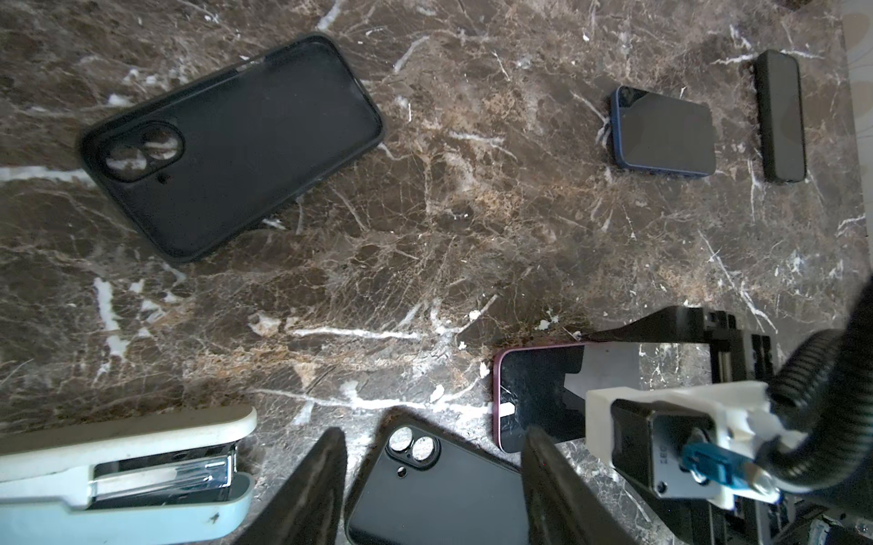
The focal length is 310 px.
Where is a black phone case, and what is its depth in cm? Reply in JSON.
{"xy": [277, 118], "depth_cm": 18.8}
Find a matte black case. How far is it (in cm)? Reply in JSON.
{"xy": [777, 175], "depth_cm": 36.6}
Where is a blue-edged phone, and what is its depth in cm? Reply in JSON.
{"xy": [662, 127], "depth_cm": 29.9}
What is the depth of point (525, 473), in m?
0.091
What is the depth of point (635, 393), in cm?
15.1
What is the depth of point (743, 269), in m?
0.348
